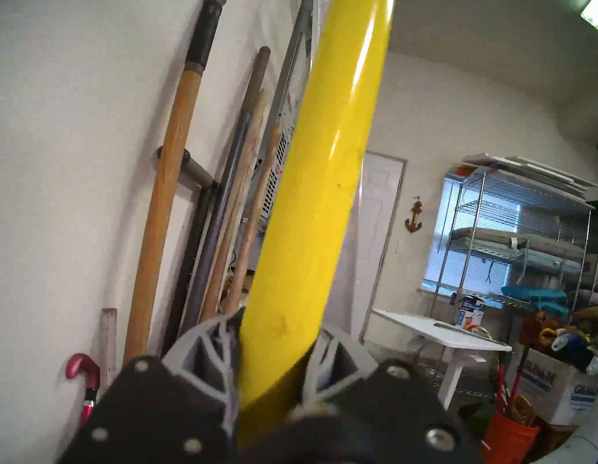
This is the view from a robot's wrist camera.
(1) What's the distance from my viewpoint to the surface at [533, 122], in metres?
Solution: ~2.899 metres
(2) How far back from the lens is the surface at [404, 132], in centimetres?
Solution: ~304.3 centimetres
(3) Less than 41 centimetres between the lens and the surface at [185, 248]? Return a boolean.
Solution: false
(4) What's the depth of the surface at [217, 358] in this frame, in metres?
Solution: ~0.083 metres
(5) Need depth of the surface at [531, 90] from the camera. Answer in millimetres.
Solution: ~2818 millimetres
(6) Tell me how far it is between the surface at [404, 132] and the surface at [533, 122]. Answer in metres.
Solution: ~1.582 metres
